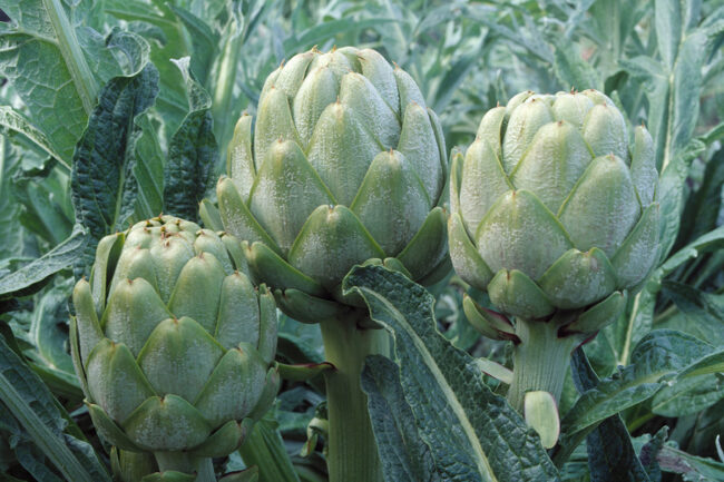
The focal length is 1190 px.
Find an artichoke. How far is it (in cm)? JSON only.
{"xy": [553, 215], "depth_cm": 48.8}
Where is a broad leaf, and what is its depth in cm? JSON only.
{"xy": [111, 157], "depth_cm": 62.3}
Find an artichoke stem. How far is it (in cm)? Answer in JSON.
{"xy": [539, 361], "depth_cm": 52.2}
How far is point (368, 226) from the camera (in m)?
0.526
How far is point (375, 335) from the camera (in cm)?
57.6
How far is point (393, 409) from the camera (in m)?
0.535
